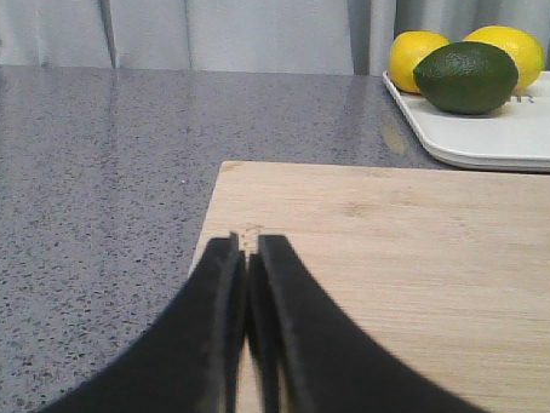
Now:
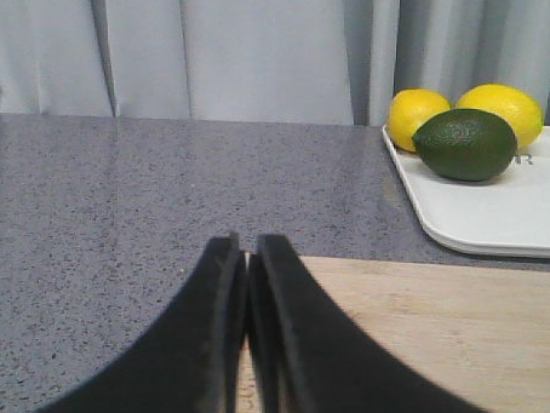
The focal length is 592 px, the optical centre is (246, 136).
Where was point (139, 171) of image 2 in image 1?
[140, 109]
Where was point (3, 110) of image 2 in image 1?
[2, 62]
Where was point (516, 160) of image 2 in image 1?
[517, 99]
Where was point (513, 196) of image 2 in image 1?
[514, 125]
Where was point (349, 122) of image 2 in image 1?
[349, 72]
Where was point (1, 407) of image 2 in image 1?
[3, 282]
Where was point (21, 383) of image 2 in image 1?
[23, 264]
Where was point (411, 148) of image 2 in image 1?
[413, 87]
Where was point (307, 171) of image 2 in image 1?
[307, 108]
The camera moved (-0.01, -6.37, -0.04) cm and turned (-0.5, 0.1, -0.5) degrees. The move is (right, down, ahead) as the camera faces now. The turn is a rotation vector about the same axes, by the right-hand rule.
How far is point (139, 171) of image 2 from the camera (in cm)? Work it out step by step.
Same point in image 1: (140, 109)
Lens distortion: small
Without the rotation = (140, 109) rotated by (0.5, -0.1, 0.5) degrees = (139, 103)
Disparity in y = 103 − 171 = -68 px
Pixels from centre = 103 − 136 = -33 px
Depth = (focal length × move down − pixels from centre × move ahead) / disparity = (592 × (-6.37) − (-33) × (-0.04)) / (-68) = (-3771.04 − 1.32) / (-68) = -3772.36 / (-68) = 55.5 cm
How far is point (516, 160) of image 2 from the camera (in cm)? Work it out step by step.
Same point in image 1: (517, 99)
Lens distortion: small
Without the rotation = (517, 99) rotated by (0.5, -0.1, 0.5) degrees = (516, 96)
Disparity in y = 96 − 160 = -64 px
Pixels from centre = 96 − 136 = -40 px
Depth = (focal length × move down − pixels from centre × move ahead) / disparity = (592 × (-6.37) − (-40) × (-0.04)) / (-64) = (-3771.04 − 1.6) / (-64) = -3772.64 / (-64) = 58.9 cm
